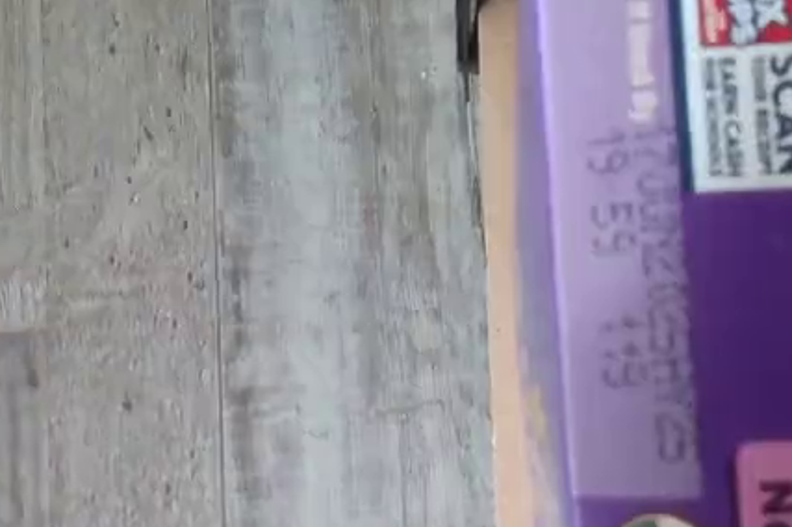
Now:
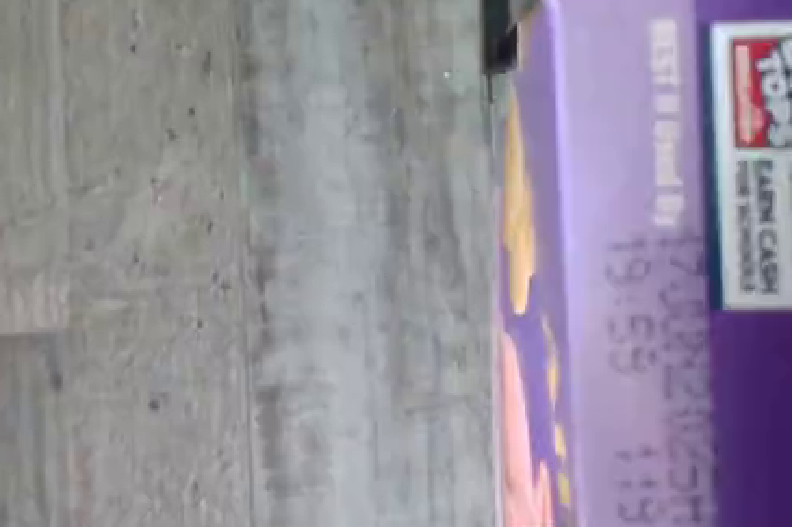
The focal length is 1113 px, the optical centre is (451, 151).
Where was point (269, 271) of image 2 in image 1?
[244, 272]
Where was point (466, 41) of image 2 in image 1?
[442, 40]
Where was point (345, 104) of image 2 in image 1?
[321, 104]
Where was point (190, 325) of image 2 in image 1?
[164, 325]
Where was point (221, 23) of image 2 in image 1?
[199, 23]
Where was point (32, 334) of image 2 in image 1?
[9, 333]
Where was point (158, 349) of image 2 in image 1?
[132, 348]
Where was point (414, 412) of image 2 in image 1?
[386, 414]
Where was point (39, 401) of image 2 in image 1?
[15, 399]
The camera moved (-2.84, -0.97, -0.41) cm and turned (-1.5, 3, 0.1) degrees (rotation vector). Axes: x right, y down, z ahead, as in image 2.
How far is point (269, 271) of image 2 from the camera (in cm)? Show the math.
In image 1: (244, 272)
Lens distortion: small
With the camera's turn undone = (244, 272) rotated by (1.5, -3, -0.1) degrees = (184, 244)
Shift in x = 184 − 269 = -85 px
Pixels from centre = 184 − 451 = -267 px
Depth = (focal length × move right − pixels from centre × move ahead) / shift = (1113 × (-2.84) − (-267) × (-0.41)) / (-85) = (-3160.92 − 109.47) / (-85) = -3270.39 / (-85) = 38.5 cm
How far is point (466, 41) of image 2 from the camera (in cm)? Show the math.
In image 1: (442, 40)
Lens distortion: small
With the camera's turn undone = (442, 40) rotated by (1.5, -3, -0.1) degrees = (383, 10)
Shift in x = 383 − 466 = -83 px
Pixels from centre = 383 − 451 = -68 px
Depth = (focal length × move right − pixels from centre × move ahead) / shift = (1113 × (-2.84) − (-68) × (-0.41)) / (-83) = (-3160.92 − 27.88) / (-83) = -3188.8 / (-83) = 38.4 cm
